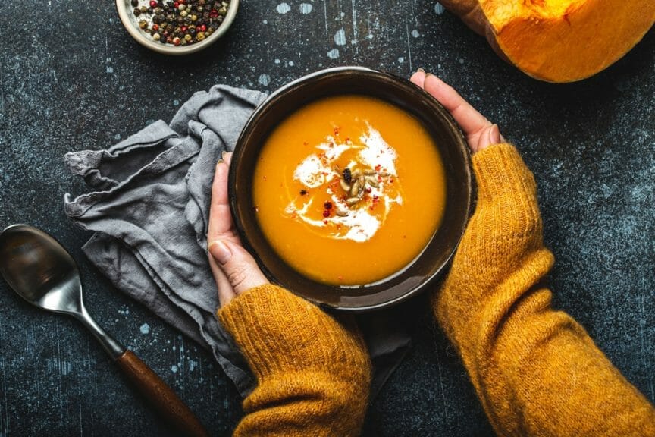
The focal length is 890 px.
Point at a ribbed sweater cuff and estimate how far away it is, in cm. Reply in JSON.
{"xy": [287, 333], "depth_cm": 60.8}
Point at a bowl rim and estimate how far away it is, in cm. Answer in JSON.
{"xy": [271, 102], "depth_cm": 59.1}
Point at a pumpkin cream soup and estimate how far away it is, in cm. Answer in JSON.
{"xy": [349, 190], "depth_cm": 59.6}
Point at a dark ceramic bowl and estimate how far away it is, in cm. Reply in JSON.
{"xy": [402, 101], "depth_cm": 60.3}
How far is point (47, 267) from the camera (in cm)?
66.4
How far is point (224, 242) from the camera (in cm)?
61.0
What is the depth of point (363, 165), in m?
0.602
